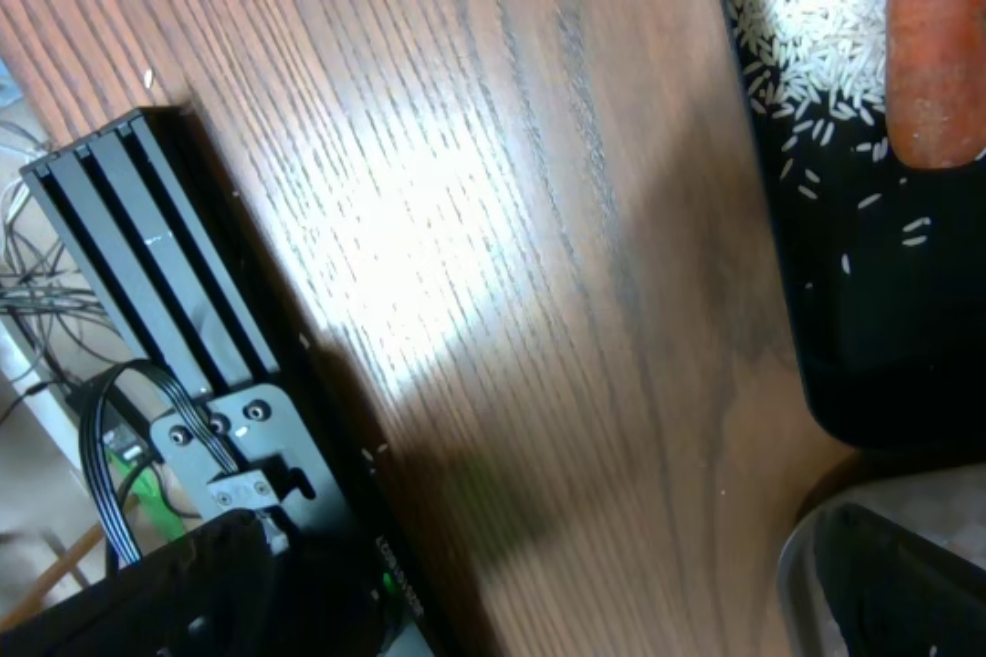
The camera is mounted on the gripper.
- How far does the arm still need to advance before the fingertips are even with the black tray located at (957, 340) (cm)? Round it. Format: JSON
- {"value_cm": 11}
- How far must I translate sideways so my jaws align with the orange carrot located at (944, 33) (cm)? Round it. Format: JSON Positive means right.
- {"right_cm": 11}
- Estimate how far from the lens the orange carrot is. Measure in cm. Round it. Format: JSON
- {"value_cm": 16}
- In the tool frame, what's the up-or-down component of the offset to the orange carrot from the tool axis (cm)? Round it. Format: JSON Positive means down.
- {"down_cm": -7}
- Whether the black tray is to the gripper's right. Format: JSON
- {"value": true}
